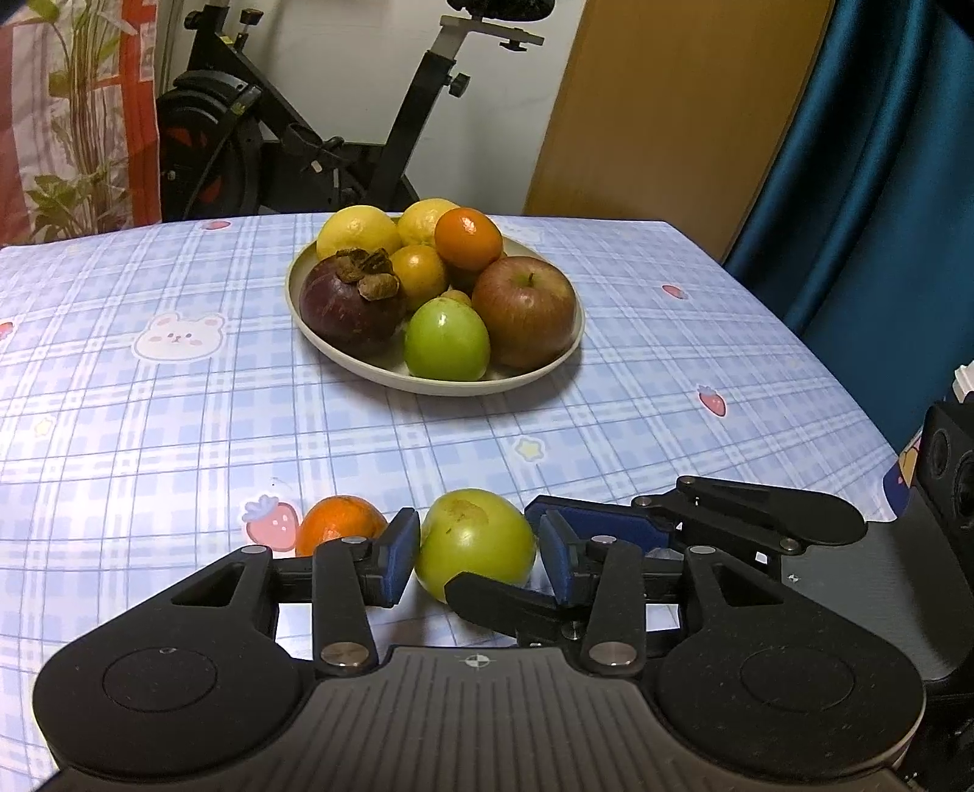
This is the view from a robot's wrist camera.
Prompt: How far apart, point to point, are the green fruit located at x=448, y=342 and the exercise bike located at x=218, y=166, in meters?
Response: 1.035 m

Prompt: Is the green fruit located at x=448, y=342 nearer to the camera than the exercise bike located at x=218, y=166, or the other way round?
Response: the green fruit

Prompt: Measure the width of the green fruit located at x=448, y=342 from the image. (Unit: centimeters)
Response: 4.2 cm

